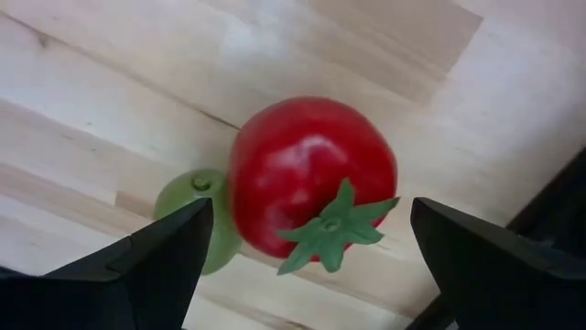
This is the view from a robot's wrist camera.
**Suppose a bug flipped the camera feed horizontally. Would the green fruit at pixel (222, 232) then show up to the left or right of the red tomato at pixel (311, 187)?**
right

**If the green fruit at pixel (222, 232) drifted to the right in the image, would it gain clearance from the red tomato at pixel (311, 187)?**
no

